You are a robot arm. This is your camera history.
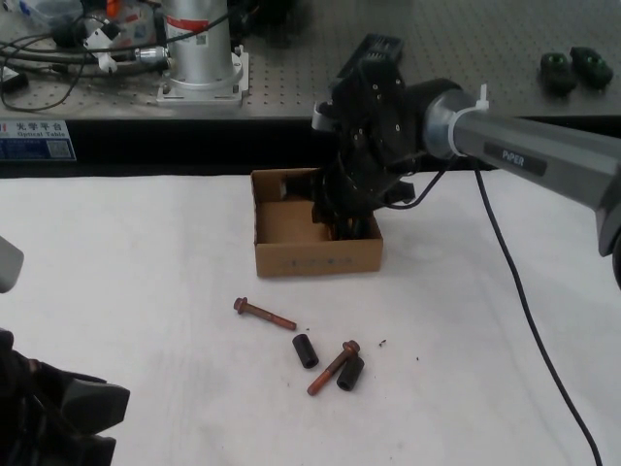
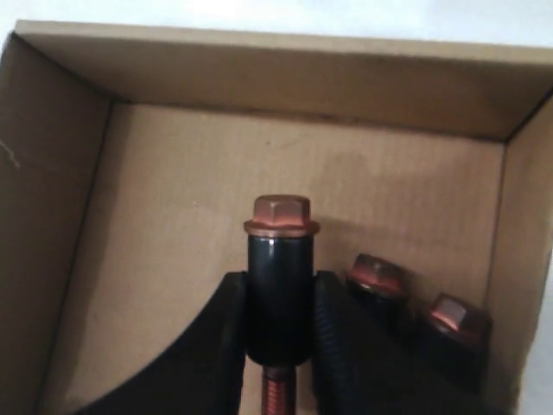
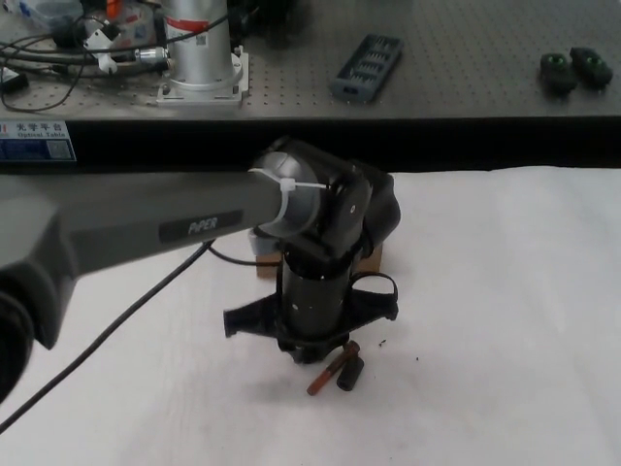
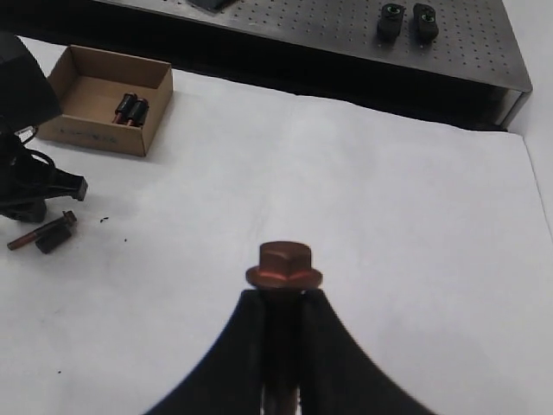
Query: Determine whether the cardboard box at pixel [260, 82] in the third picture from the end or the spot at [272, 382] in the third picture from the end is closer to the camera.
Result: The spot at [272, 382] in the third picture from the end
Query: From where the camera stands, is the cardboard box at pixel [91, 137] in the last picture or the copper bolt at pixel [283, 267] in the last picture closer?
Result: The copper bolt
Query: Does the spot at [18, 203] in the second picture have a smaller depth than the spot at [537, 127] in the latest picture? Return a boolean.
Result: True
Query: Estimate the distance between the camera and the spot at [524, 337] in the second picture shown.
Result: 4.0in
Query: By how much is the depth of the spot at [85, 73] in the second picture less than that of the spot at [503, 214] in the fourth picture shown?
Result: 17.0in
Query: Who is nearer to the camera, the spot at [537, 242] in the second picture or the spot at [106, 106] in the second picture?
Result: The spot at [537, 242] in the second picture
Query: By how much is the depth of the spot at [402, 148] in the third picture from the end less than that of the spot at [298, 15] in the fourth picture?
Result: 23.3in
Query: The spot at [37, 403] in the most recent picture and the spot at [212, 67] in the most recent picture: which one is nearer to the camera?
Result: The spot at [37, 403] in the most recent picture
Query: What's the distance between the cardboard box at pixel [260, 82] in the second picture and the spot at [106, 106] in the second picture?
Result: 2.9in
